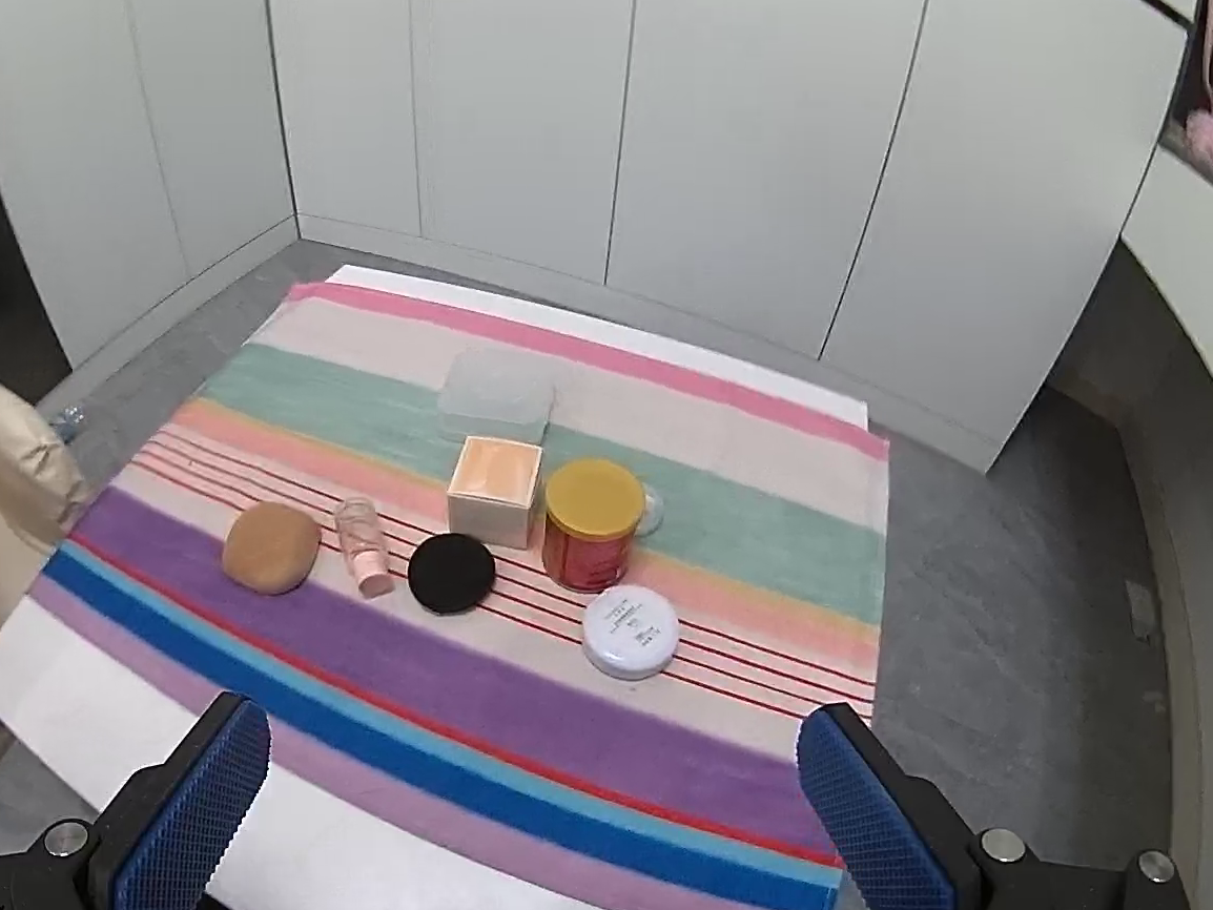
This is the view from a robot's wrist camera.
1. Scanning the photo from its left edge to its right, does the centre come after or before the tan round sponge?
after
2. In the picture, is moving to the tan round sponge from the centre a move away from or towards the right edge?
away from
3. If image x increased to the left instead, would the x of the yellow lid minus the x of the small pink bottle at (360, 547) be negative or positive?
negative
